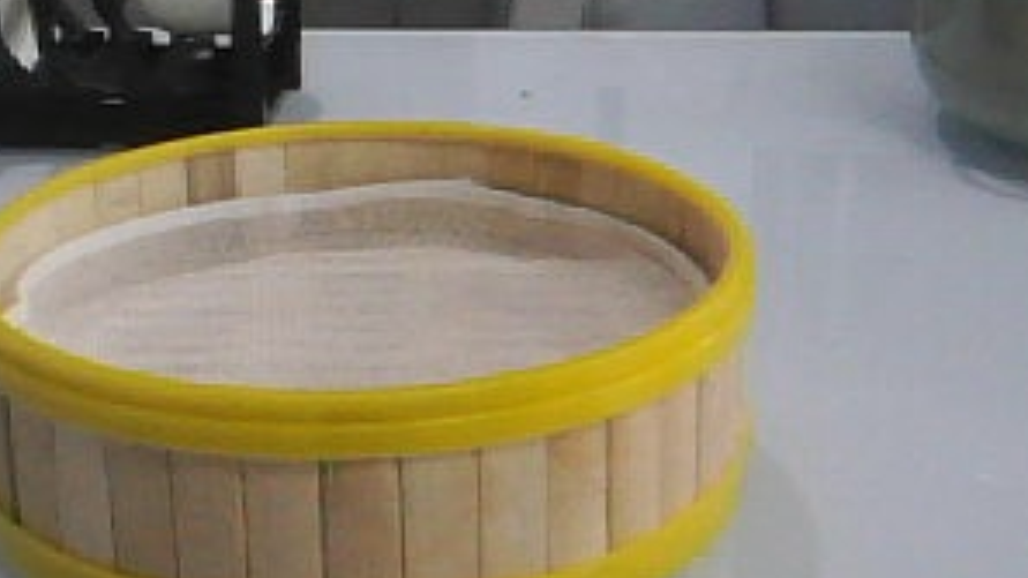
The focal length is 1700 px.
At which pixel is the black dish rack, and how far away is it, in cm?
(46, 74), 75.5 cm
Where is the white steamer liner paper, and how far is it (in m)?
(344, 285), 0.546 m
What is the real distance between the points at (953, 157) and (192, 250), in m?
0.368
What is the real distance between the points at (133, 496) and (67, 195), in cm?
15.8
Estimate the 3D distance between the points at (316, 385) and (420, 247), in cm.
10.9
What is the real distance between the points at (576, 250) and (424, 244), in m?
0.054
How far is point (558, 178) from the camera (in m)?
0.558
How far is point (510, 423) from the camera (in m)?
0.387
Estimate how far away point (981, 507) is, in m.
0.475
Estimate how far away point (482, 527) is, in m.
0.394
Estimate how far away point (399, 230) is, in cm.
57.8
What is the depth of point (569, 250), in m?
0.555
